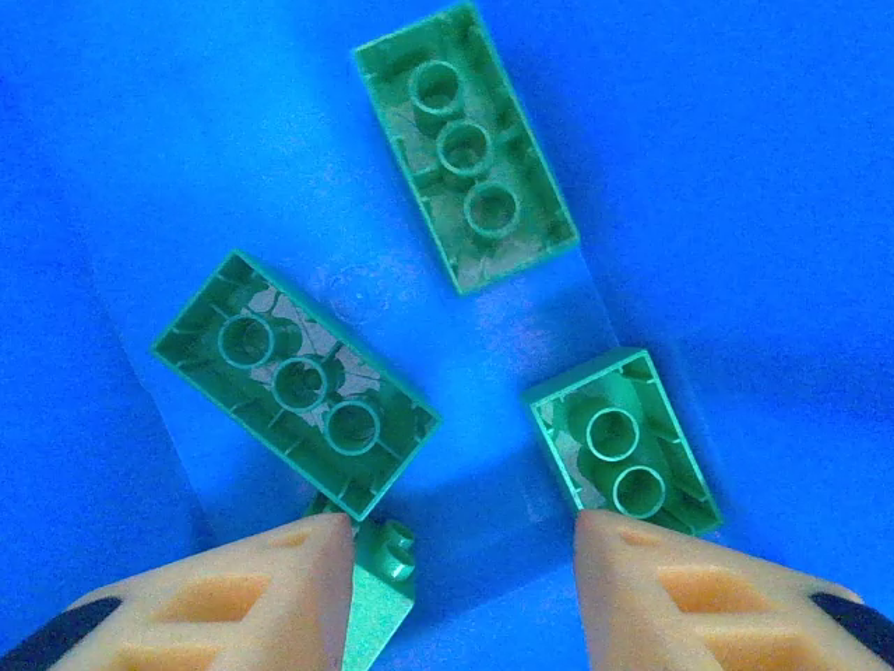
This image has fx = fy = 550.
[request] After spinning the image half a turn, is the long green studded plastic brick at <249, 341> on the right-hand side?
[reply] yes
[request] As the camera sees it, on which side, right or left, is the green lego at <451, 118> free to be touched without a sideways swipe also catching the long green studded plastic brick at <249, 341>?
[reply] right
